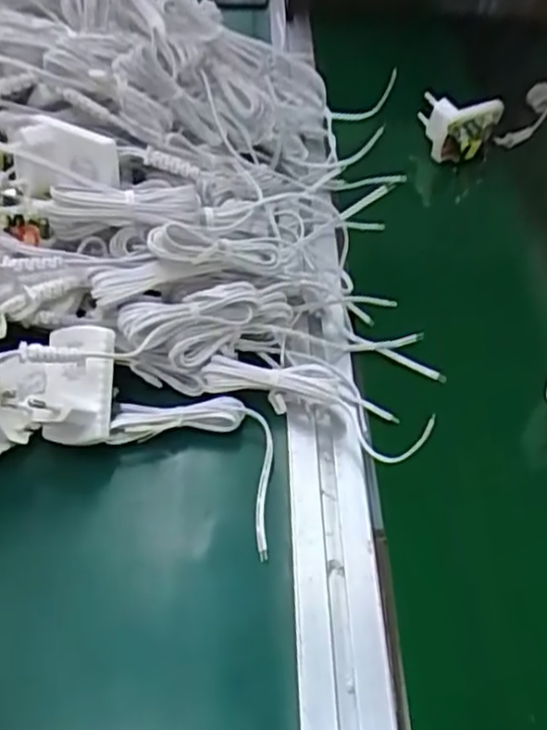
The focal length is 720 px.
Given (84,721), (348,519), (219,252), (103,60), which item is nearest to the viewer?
(84,721)

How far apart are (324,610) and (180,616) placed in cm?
6.7

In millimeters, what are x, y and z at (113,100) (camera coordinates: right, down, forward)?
(-95, -152, 456)

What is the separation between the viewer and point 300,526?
1.137ft

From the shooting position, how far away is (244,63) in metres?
0.511

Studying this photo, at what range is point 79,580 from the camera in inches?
13.07

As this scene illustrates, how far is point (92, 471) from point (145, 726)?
0.138m

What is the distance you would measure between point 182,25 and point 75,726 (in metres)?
0.401

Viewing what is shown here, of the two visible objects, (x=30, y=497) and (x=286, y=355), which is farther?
(x=286, y=355)

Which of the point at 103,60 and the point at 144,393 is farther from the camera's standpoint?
the point at 103,60

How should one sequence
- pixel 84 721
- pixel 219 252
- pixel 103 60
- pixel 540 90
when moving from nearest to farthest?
1. pixel 84 721
2. pixel 219 252
3. pixel 103 60
4. pixel 540 90

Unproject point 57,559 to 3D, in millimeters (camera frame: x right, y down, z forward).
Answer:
(-105, 94, 338)

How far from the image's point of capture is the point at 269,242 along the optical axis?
41.9 cm

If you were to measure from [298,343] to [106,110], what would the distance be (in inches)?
7.00

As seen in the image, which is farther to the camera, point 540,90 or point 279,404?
point 540,90

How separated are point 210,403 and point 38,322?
0.339ft

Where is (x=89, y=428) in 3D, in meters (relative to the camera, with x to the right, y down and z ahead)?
(-0.092, 0.033, 0.358)

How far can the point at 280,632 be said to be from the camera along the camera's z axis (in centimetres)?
30.7

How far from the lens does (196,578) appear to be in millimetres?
329

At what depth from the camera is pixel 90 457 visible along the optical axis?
37.7cm

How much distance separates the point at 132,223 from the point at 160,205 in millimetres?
27

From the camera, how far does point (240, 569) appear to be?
330 millimetres

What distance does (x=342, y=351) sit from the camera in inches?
17.22
